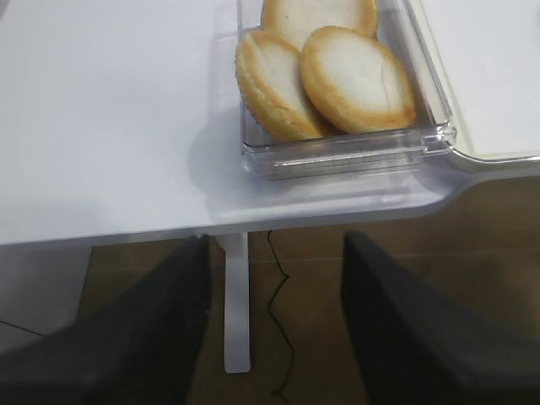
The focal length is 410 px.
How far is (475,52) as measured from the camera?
1.148ft

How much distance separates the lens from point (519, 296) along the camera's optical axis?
109.4 centimetres

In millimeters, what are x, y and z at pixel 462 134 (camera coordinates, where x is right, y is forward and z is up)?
(143, 310, 36)

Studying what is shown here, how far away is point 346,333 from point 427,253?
336 millimetres

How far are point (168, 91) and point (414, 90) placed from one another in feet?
0.684

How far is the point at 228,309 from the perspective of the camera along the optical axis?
111.1 centimetres

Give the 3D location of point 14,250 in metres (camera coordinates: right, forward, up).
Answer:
(-0.190, 0.309, -0.049)

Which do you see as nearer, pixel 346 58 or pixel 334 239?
pixel 346 58

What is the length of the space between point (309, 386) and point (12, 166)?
897 millimetres

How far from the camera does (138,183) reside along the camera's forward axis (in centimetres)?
32.2

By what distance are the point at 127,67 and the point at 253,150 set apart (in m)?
0.200

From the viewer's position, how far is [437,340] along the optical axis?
0.212ft

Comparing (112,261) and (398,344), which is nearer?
(398,344)

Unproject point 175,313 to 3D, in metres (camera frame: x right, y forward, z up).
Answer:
(-0.020, 0.086, -0.027)

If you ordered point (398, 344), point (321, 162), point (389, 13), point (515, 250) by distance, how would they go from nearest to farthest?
point (398, 344) < point (321, 162) < point (389, 13) < point (515, 250)

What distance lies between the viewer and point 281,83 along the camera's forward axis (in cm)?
27.3

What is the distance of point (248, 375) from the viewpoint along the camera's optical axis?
41.28 inches

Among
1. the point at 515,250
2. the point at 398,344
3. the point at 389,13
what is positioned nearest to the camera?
the point at 398,344

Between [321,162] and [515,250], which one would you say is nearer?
[321,162]

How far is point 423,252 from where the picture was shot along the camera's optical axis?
119.2 cm

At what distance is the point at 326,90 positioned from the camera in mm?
270

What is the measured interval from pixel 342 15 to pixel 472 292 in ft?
3.310

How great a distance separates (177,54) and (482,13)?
28.0 cm
